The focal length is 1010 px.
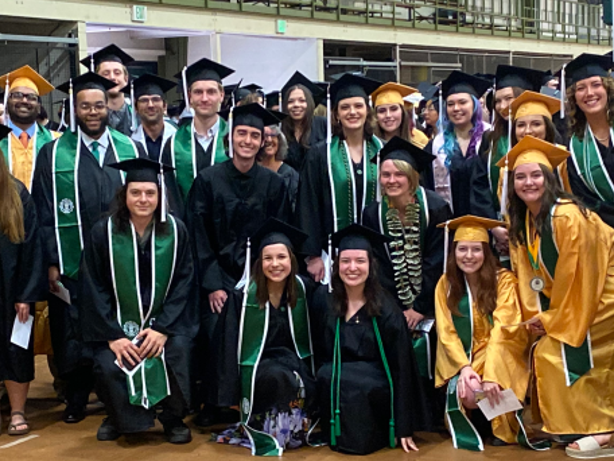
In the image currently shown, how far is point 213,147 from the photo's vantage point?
614cm

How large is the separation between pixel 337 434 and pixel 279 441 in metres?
0.29

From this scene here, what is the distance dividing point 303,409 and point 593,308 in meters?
1.50

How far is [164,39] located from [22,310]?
42.0ft

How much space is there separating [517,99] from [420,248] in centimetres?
98

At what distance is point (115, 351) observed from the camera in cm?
528

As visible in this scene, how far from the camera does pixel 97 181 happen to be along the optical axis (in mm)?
5932

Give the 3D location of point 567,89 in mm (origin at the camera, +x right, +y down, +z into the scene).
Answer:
(1406, -762, 5552)

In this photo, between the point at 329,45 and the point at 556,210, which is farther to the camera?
the point at 329,45

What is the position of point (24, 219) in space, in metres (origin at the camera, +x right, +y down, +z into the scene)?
(-1.56, -0.06, 5.48)

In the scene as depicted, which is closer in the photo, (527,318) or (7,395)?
(527,318)

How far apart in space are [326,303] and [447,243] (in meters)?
0.71

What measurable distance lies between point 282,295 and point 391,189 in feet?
2.69

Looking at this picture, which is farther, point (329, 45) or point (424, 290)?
point (329, 45)

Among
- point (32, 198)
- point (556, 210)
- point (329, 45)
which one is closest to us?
point (556, 210)

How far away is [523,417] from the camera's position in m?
5.27

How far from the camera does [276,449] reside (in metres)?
4.99

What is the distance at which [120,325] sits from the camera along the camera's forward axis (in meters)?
5.36

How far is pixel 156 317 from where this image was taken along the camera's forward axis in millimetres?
5402

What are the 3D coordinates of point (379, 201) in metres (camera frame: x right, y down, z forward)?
(0.39, -0.16, 5.58)

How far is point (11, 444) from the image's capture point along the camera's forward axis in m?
5.26

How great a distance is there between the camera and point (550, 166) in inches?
198

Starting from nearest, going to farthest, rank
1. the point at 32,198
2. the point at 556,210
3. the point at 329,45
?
1. the point at 556,210
2. the point at 32,198
3. the point at 329,45
